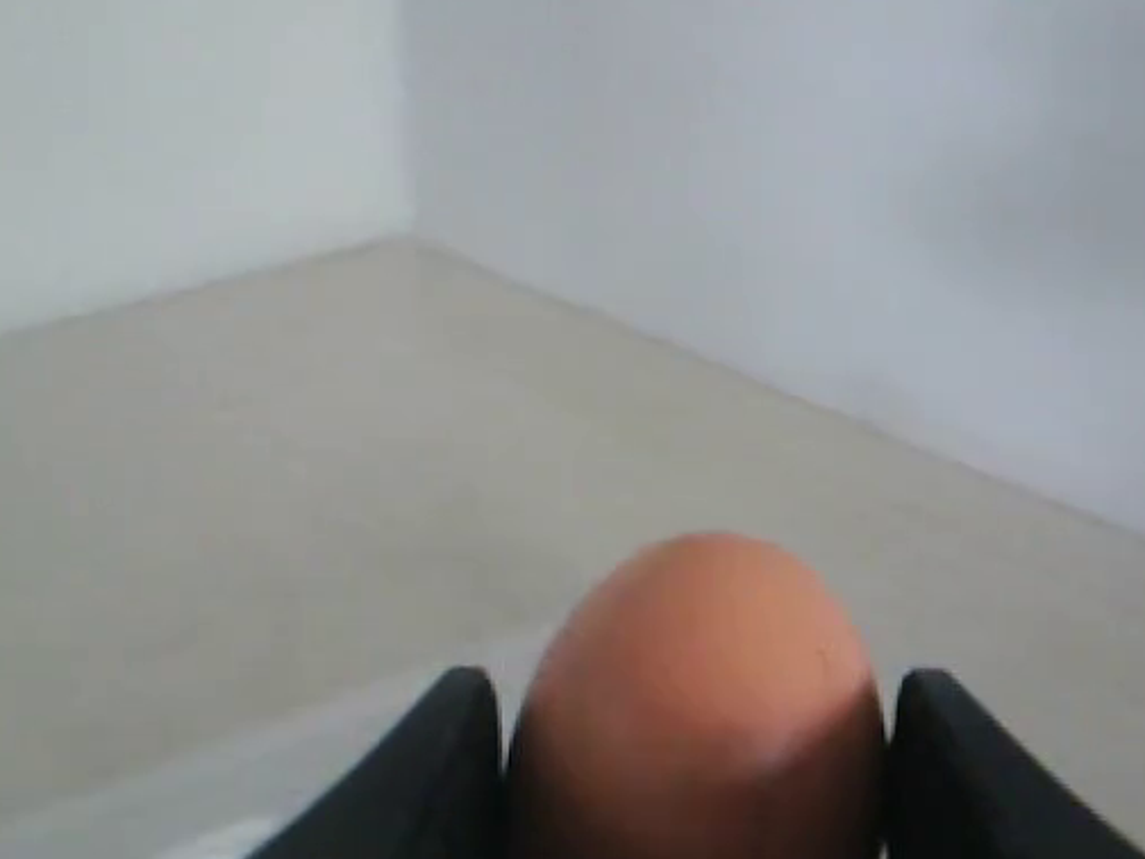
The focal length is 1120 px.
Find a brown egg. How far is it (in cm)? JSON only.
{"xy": [698, 746], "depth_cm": 10.3}
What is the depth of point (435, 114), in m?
0.798
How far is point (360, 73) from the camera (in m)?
0.827
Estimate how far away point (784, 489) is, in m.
0.561
